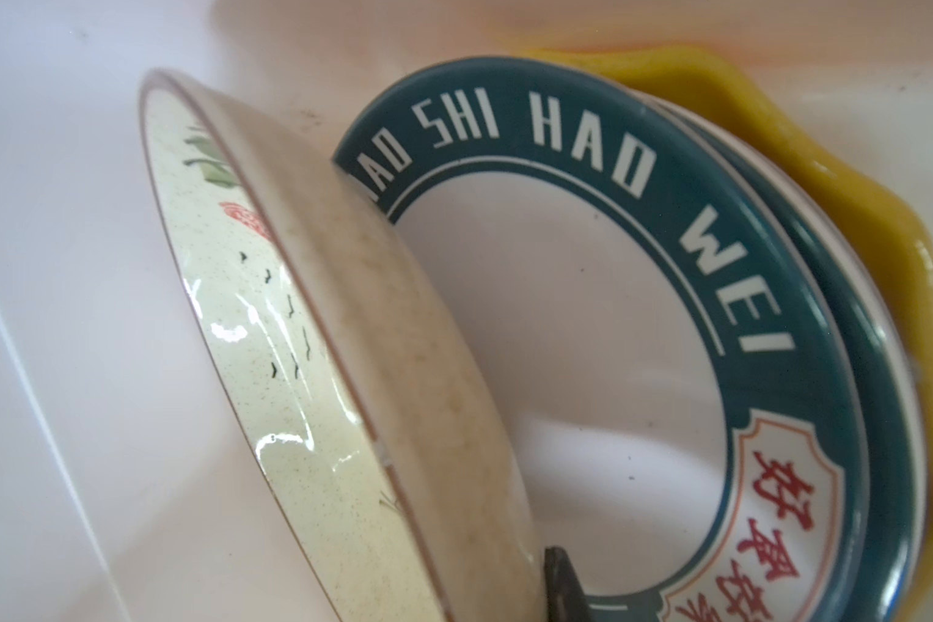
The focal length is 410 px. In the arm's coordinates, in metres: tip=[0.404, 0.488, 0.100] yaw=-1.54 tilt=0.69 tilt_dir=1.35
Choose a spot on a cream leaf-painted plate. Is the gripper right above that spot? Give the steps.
Cream leaf-painted plate: pixel (283, 368)
Going straight down, the gripper lands at: (586, 494)
Offset right in the image: about -0.118 m
Offset up in the image: about 0.018 m
Image right, in the arm's axes = (cos(yaw), sin(yaw)) = (cos(-1.54), sin(-1.54)) = (0.031, -1.000)
Image up, in the arm's axes = (-sin(yaw), cos(yaw)) = (1.000, 0.031)
Move = offset right * image right + offset up * image up = -0.118 * (0.031, -1.000) + 0.018 * (1.000, 0.031) = (0.014, 0.119) m
Target = tip + move = (0.404, 0.488) + (0.014, 0.119) = (0.418, 0.607) m
Distance to move = sqrt(0.014^2 + 0.119^2) = 0.120 m
Lined up (within 0.02 m)? 0.120 >= 0.02, so no
